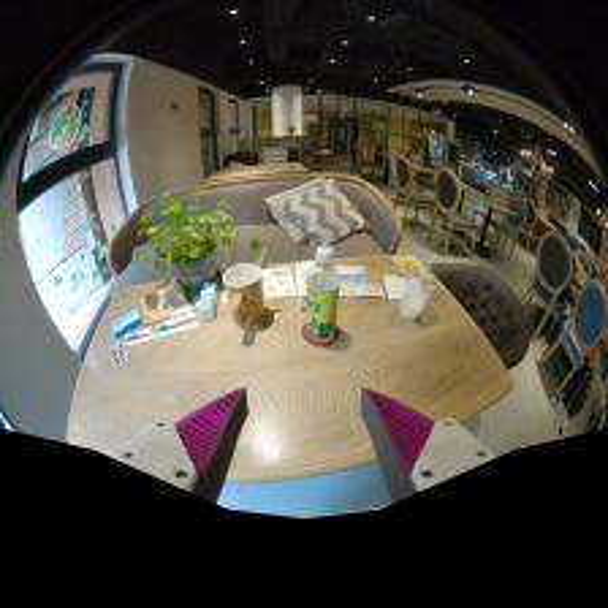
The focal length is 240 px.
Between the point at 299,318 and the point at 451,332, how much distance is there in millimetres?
410

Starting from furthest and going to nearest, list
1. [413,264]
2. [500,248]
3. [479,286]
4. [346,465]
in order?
[500,248], [479,286], [413,264], [346,465]

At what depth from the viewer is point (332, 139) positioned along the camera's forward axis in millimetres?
5016

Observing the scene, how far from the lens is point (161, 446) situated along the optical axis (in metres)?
0.070

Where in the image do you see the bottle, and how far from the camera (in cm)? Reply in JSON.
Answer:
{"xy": [324, 294], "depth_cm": 44.0}

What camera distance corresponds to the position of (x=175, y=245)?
1.782ft

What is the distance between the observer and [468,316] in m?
0.589

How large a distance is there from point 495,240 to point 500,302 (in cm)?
314.1

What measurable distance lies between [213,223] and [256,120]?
6122 mm

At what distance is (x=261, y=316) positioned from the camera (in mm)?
587

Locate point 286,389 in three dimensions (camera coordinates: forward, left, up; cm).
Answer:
(43.9, 3.7, -16.9)

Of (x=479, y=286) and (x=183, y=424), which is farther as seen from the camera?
(x=479, y=286)

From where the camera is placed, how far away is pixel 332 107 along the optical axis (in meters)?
4.428

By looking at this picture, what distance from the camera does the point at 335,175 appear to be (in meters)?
1.494

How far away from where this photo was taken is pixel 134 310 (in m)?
0.562

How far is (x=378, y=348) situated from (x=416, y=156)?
616.0 cm

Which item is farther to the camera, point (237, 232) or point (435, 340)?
point (237, 232)

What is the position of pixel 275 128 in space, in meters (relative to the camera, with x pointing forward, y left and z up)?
(3.931, 0.626, 3.627)
